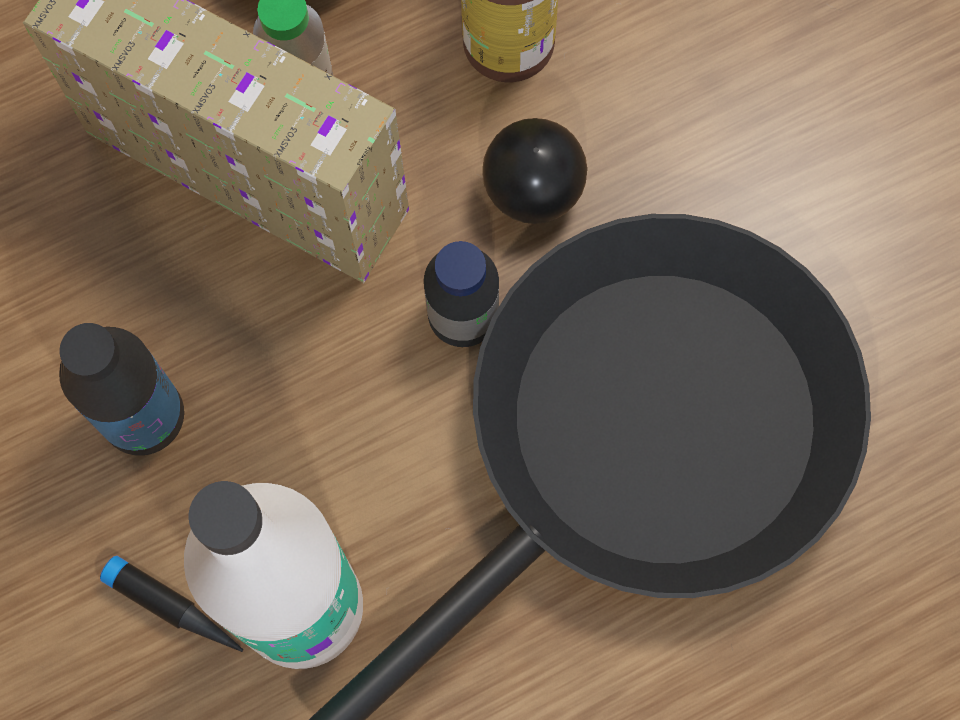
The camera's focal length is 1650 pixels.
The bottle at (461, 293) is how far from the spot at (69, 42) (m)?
0.266 m
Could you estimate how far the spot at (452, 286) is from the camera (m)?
0.965 m
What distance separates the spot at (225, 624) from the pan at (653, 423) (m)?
0.331 m
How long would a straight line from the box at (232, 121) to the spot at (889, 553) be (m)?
0.473 m
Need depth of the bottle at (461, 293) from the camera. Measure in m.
0.972 m
